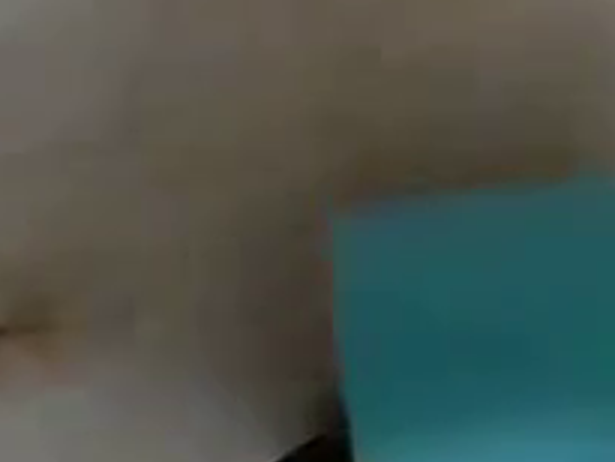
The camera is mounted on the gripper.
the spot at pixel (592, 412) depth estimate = 87 millimeters.
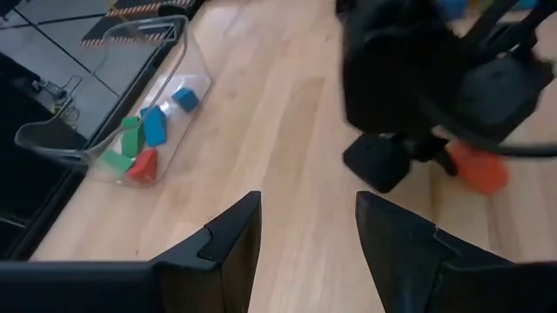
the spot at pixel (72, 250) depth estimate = 368 millimeters.
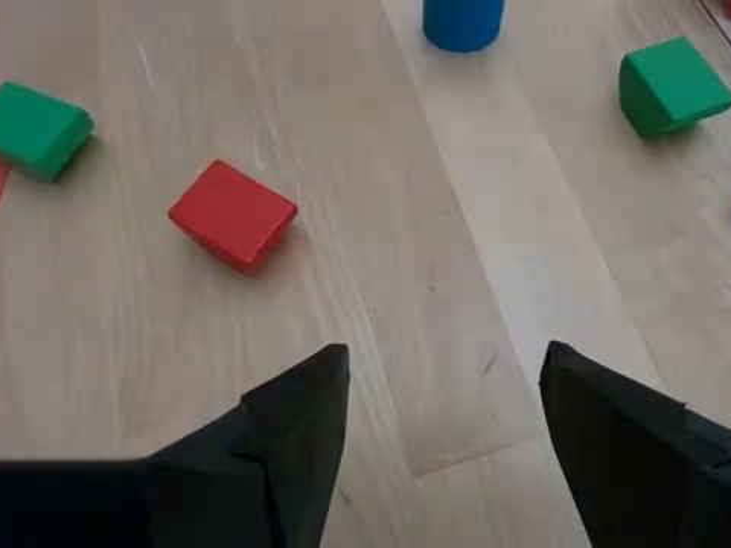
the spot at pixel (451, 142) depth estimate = 214 millimeters.
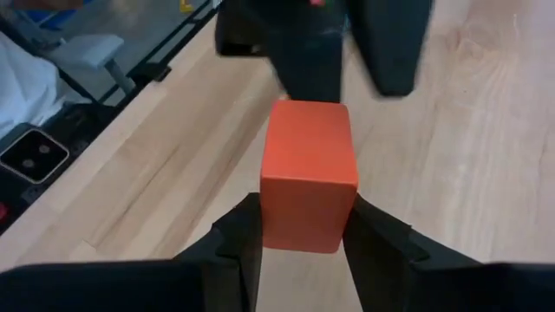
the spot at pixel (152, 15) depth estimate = 2400 millimeters.
